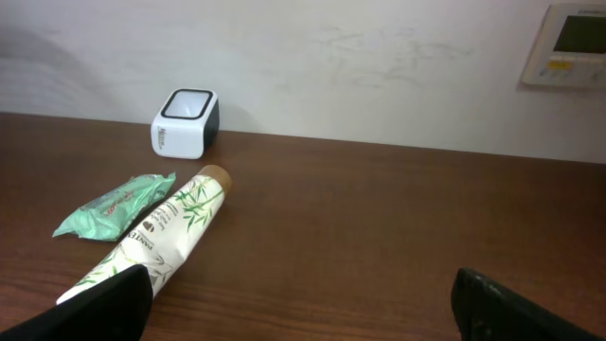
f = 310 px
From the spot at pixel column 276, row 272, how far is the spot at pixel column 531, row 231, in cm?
~34.0 cm.
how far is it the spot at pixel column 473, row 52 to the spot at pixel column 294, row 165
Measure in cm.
~36.7 cm.
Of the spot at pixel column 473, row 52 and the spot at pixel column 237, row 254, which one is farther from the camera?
The spot at pixel column 473, row 52.
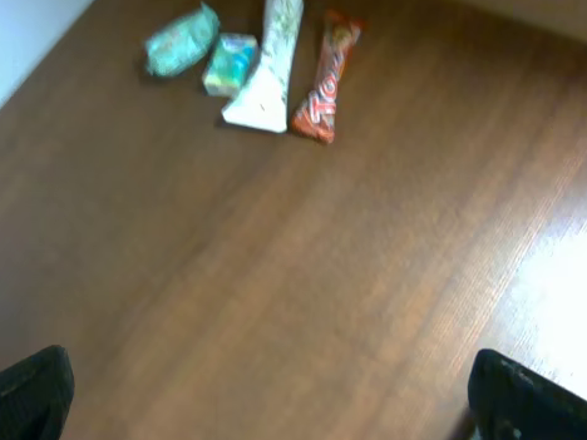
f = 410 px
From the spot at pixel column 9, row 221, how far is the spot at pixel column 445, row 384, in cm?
~56.8 cm.
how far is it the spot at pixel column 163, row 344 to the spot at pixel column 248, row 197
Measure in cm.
~19.2 cm.
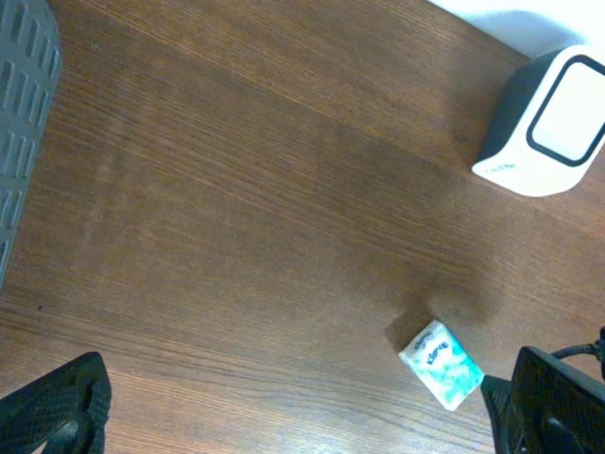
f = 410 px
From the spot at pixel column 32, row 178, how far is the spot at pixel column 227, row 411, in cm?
~26.6 cm.
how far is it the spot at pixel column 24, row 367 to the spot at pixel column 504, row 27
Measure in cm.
~54.7 cm.
